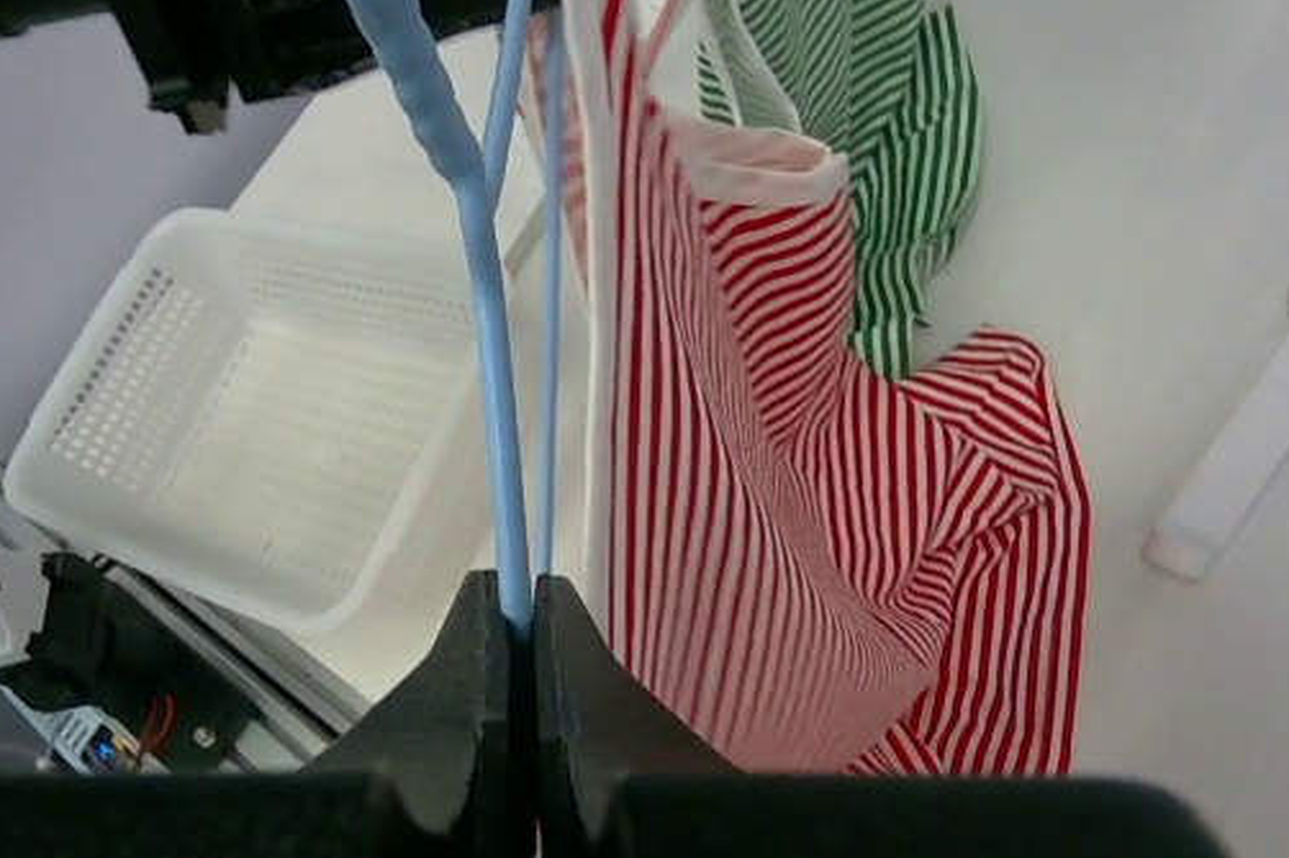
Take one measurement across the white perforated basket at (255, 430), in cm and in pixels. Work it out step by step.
True size ≈ 26.3 cm
Opposite edges: (207, 598), (355, 234)
Size in the image = sqrt((355 - 207)^2 + (598 - 234)^2) = 393 px
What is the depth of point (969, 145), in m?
0.626
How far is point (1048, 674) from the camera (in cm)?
50.3
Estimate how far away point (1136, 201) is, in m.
0.593
